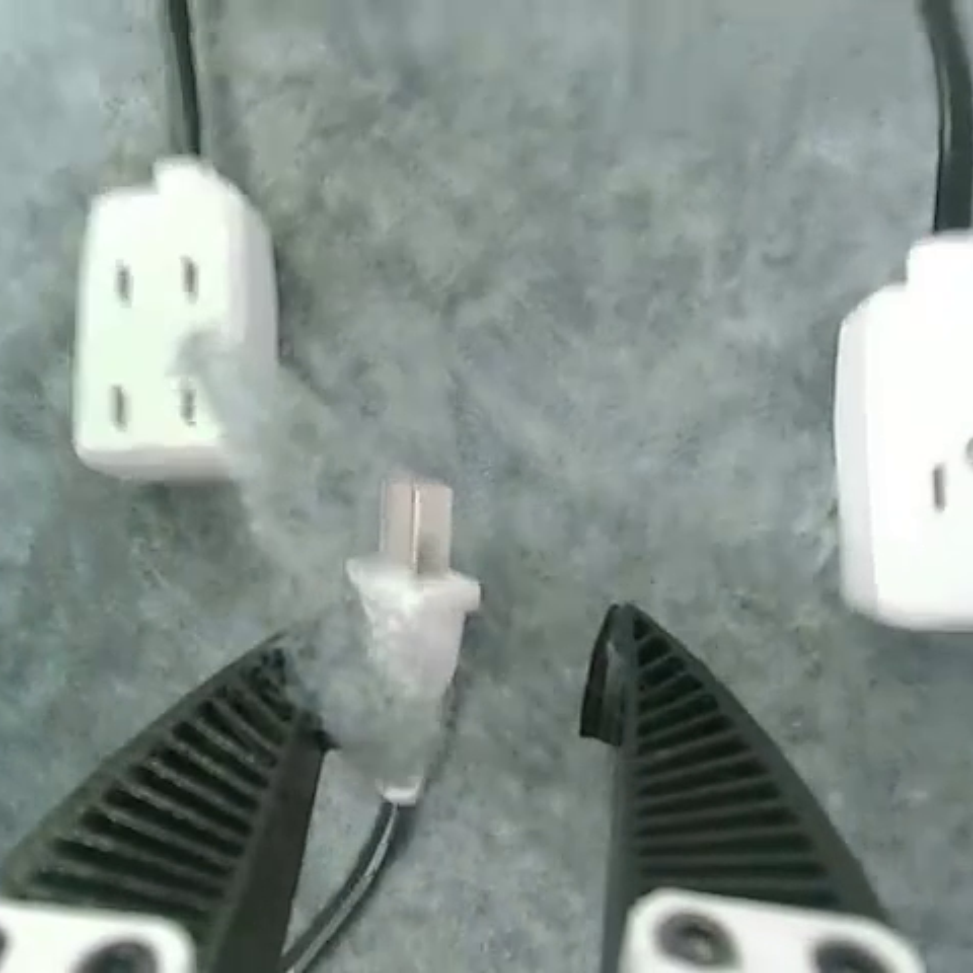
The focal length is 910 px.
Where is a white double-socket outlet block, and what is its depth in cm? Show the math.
Pixel: (169, 335)
Edges: (167, 479), (188, 160)
Span in pixels = √((188 − 167)² + (479 − 160)²) = 320 px
Real span ≈ 5.8 cm
Depth = focal length × real span / span in pixels = 910 × 5.8 / 320 = 16.5 cm
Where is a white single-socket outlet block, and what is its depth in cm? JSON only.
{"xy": [957, 457], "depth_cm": 12.6}
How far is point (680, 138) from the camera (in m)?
0.162
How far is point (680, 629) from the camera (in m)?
0.150
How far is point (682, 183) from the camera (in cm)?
16.1
